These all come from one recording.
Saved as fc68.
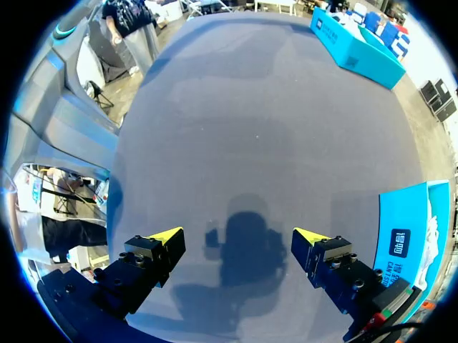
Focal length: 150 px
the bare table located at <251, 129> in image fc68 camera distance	0.27 m
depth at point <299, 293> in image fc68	0.20 m
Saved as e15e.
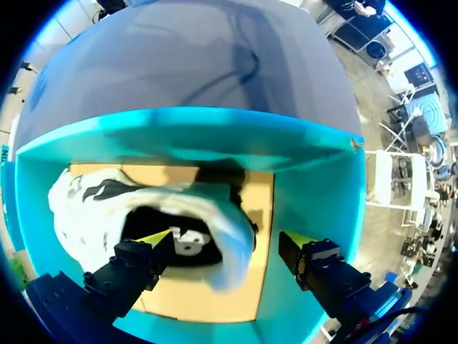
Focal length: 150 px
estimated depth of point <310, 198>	0.11 m
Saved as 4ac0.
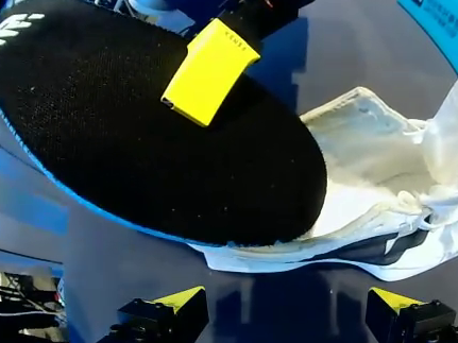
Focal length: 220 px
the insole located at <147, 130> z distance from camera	0.07 m
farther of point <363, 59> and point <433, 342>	point <363, 59>
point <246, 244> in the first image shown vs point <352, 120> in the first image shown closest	point <246, 244> in the first image shown
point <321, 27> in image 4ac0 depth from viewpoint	0.31 m
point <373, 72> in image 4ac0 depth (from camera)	0.24 m
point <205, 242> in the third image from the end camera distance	0.24 m
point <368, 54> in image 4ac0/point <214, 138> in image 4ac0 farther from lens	point <368, 54> in image 4ac0
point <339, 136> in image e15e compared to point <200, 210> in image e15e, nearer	point <339, 136> in image e15e
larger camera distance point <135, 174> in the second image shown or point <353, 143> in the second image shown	point <135, 174> in the second image shown
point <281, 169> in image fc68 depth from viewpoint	0.25 m
